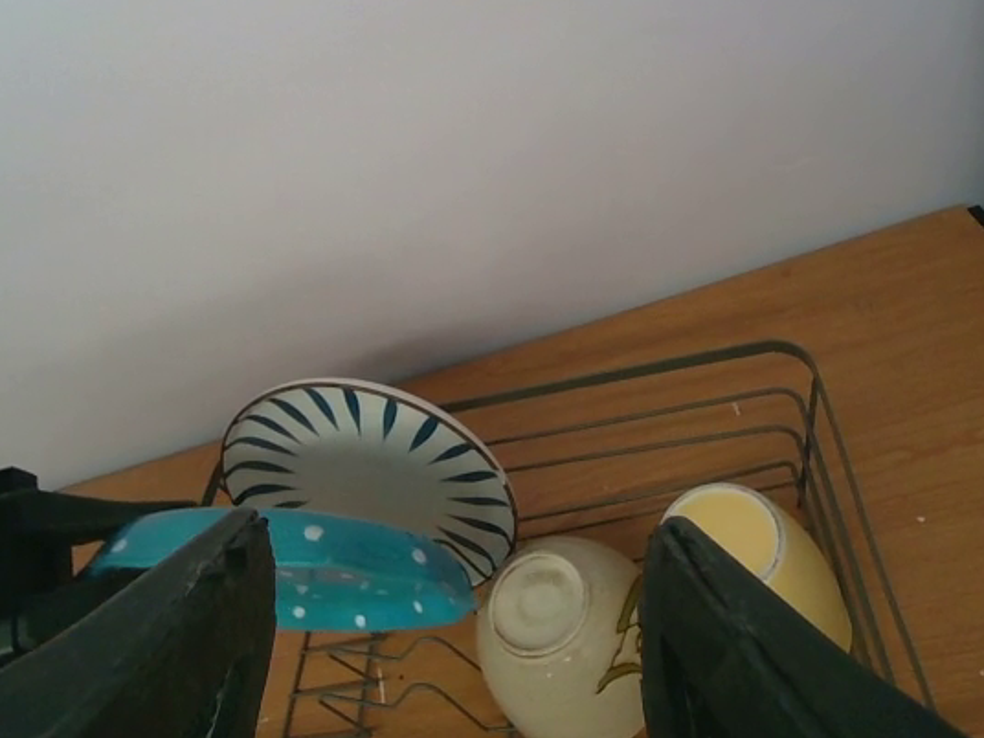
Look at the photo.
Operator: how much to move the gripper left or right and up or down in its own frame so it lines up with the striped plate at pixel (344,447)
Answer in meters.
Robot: Left: 0.074 meters, down: 0.226 meters
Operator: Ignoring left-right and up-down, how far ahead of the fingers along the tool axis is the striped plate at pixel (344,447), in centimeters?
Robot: 29.2 centimeters
